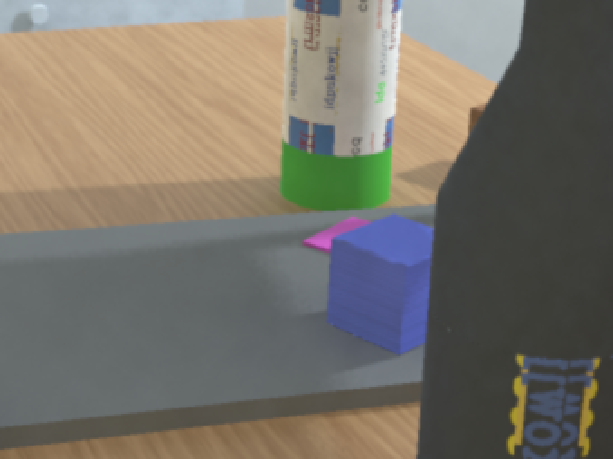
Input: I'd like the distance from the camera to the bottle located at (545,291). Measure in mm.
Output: In this image, the depth of the bottle located at (545,291) is roughly 424 millimeters.
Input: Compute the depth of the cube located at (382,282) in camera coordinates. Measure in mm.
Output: From where the picture was taken, the cube located at (382,282) is about 728 millimeters away.
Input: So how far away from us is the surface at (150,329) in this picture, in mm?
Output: The picture puts the surface at (150,329) at a depth of 752 millimeters.
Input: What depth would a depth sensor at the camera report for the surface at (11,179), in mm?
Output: The distance between the lens and the surface at (11,179) is 983 millimeters.
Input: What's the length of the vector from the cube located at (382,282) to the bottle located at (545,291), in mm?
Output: The direct distance between the cube located at (382,282) and the bottle located at (545,291) works out to 305 millimeters.
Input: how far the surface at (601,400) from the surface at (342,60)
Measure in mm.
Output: The actual distance between the surface at (601,400) and the surface at (342,60) is close to 501 millimeters.
